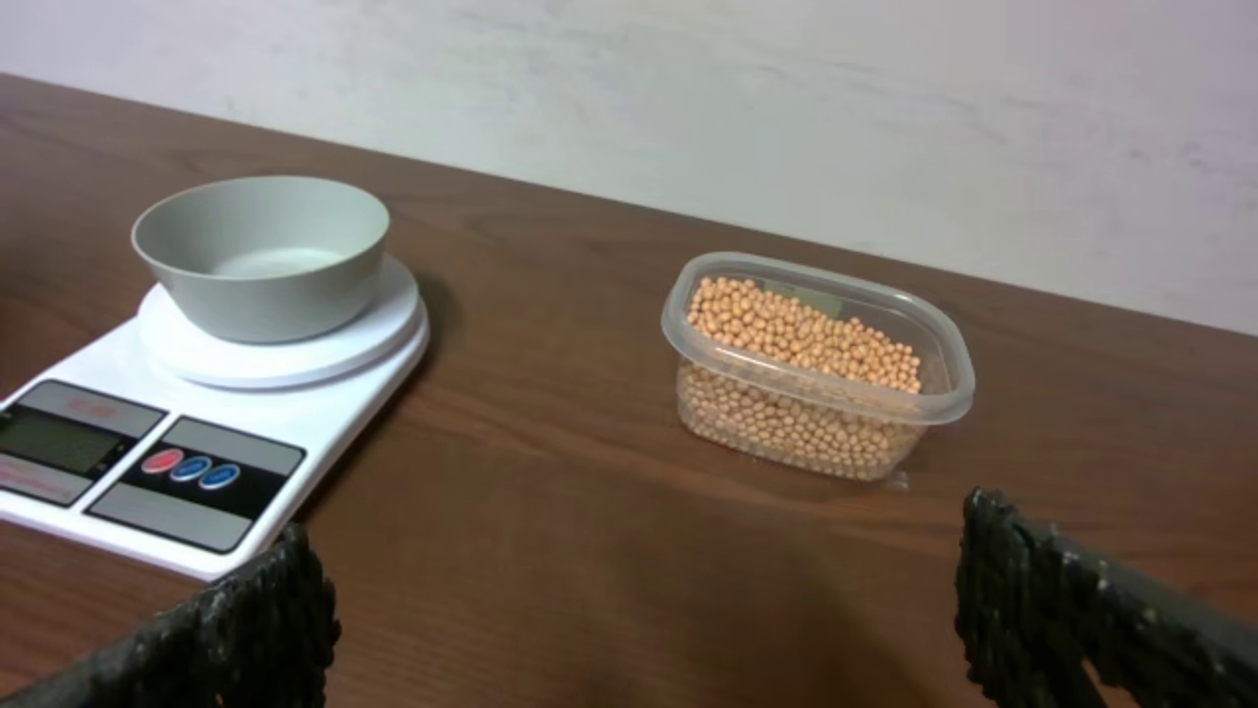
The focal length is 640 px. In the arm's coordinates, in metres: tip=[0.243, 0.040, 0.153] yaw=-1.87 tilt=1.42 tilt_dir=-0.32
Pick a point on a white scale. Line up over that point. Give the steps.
White scale: at (177, 435)
Where the gripper would land: below the image
Error right in the image ≈ -0.187 m
Error up in the image ≈ 0.160 m
Image right, in the arm's axes = (cos(yaw), sin(yaw)) = (cos(-1.87), sin(-1.87)) = (-0.295, -0.956)
Image up, in the arm's axes = (-sin(yaw), cos(yaw)) = (0.956, -0.295)
Move = error right × image right + error up × image up = -0.187 × (-0.295, -0.956) + 0.160 × (0.956, -0.295) = (0.208, 0.132) m
New position = tip + move = (0.243, 0.040) + (0.208, 0.132) = (0.451, 0.172) m
Distance to move = √(0.208² + 0.132²) = 0.246 m
Lined up to begin with (within 0.02 m)? 0.246 ≥ 0.02, so no
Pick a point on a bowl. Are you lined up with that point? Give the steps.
Bowl: at (260, 246)
Where the gripper would land: below the image
Error right in the image ≈ -0.206 m
Error up in the image ≈ 0.290 m
Image right, in the arm's axes = (cos(yaw), sin(yaw)) = (cos(-1.87), sin(-1.87)) = (-0.295, -0.956)
Image up, in the arm's axes = (-sin(yaw), cos(yaw)) = (0.956, -0.295)
Move = error right × image right + error up × image up = -0.206 × (-0.295, -0.956) + 0.290 × (0.956, -0.295) = (0.338, 0.111) m
New position = tip + move = (0.243, 0.040) + (0.338, 0.111) = (0.581, 0.151) m
Distance to move = √(0.338² + 0.111²) = 0.356 m
Lined up (within 0.02 m)? 0.356 ≥ 0.02, so no
